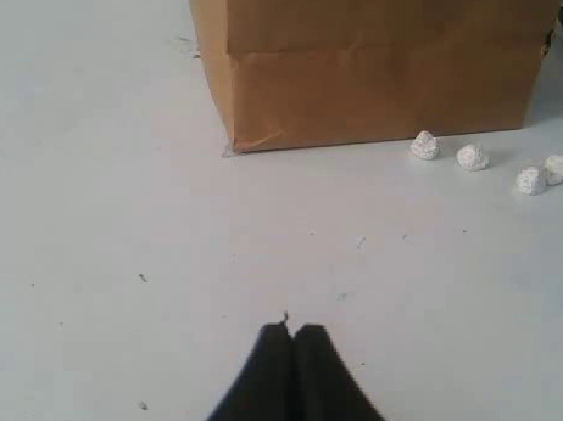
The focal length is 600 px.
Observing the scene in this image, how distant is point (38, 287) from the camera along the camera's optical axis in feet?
1.052

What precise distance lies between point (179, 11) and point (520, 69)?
1.098ft

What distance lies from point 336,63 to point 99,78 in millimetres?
221

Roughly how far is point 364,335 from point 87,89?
12.17 inches

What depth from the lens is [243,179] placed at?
0.393 metres

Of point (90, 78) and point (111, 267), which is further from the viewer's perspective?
point (90, 78)

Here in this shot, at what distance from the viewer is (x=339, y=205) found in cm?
37.5

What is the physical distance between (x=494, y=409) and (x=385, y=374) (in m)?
0.049

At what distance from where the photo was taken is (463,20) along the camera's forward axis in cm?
36.4

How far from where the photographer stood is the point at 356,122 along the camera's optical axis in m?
0.403

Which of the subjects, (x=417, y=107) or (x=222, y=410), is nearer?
(x=222, y=410)

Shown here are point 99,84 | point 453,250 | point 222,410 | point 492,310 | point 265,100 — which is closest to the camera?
point 222,410

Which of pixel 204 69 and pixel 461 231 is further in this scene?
pixel 204 69

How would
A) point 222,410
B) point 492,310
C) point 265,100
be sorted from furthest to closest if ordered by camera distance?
point 265,100, point 492,310, point 222,410

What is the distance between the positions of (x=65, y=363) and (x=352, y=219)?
178mm

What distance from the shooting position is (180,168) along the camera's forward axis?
402 millimetres

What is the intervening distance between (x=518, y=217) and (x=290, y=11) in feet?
0.603

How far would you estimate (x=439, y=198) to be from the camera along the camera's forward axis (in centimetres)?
37.9

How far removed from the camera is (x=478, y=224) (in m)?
0.362

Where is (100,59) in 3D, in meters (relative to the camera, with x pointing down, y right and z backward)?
(-0.130, -0.154, -0.515)

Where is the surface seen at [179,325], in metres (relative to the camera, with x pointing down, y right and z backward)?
(0.058, -0.051, -0.301)

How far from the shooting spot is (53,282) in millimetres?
324

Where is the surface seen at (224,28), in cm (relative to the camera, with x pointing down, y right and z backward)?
(-10.6, -3.3, -34.9)
